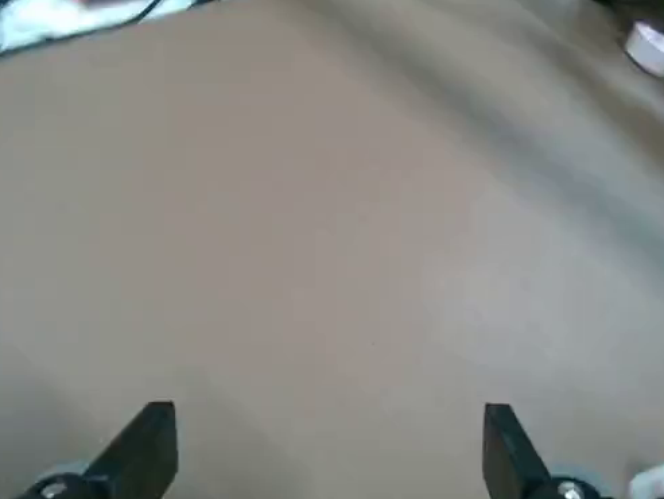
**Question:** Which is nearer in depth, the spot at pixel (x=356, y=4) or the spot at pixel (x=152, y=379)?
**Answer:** spot at pixel (x=152, y=379)

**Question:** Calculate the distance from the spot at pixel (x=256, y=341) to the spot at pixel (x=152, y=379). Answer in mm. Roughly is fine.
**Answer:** 66

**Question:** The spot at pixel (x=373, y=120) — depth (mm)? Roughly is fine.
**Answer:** 521

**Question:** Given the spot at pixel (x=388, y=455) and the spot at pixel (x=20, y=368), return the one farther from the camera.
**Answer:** spot at pixel (x=388, y=455)

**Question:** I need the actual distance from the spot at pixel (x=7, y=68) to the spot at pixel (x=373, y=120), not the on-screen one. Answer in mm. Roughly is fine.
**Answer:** 307

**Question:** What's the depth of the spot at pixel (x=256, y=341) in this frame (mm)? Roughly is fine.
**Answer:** 334

